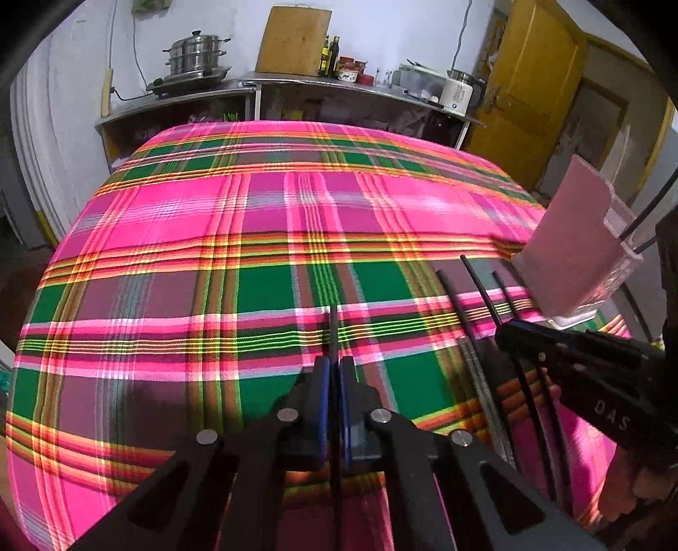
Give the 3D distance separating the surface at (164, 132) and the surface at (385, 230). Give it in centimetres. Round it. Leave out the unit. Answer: 46
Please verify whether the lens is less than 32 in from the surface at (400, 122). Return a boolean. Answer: False
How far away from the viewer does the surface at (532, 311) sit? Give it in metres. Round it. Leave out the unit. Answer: 0.19
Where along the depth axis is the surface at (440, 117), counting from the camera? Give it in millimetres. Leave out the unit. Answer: 1219
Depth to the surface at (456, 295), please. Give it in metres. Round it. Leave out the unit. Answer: 0.18
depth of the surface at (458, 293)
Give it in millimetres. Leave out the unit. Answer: 186
